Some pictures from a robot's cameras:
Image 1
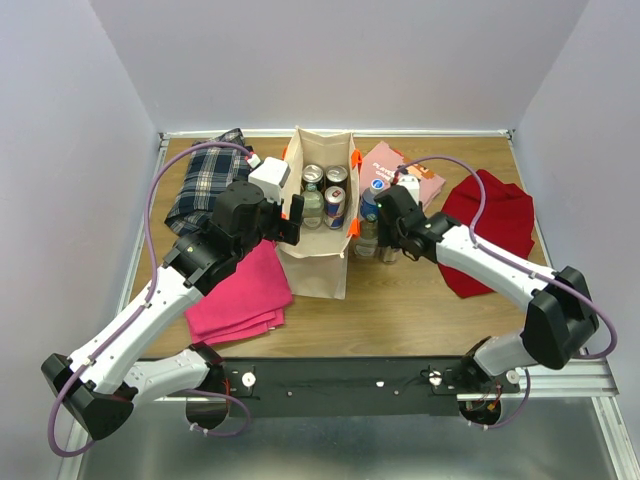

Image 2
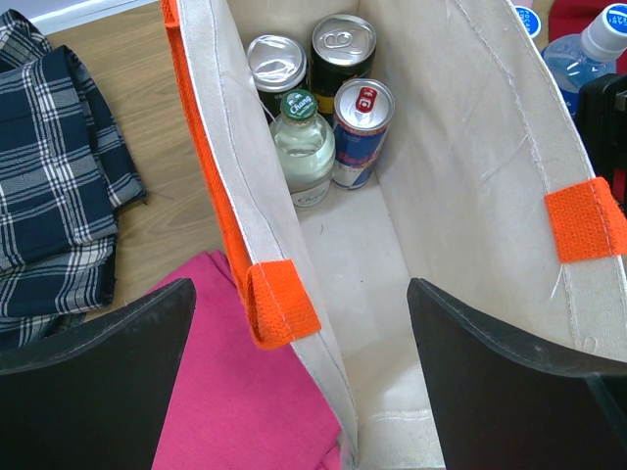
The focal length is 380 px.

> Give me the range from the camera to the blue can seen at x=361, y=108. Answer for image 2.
Approximately 32.5 centimeters.
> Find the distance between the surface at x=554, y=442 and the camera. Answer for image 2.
Approximately 6.2 centimeters.
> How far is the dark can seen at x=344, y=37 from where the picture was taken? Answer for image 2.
Approximately 32.7 centimeters.
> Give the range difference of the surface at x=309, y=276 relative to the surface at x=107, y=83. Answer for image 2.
Approximately -25.0 centimeters.
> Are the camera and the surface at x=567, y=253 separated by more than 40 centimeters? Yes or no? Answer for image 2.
No.
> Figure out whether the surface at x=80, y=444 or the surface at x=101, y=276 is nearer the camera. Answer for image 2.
The surface at x=80, y=444.
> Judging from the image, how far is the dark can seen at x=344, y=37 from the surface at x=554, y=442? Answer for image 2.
Approximately 33.6 centimeters.
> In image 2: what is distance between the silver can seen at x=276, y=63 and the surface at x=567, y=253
Approximately 25.2 centimeters.
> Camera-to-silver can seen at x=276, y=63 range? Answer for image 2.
Approximately 31.5 centimeters.
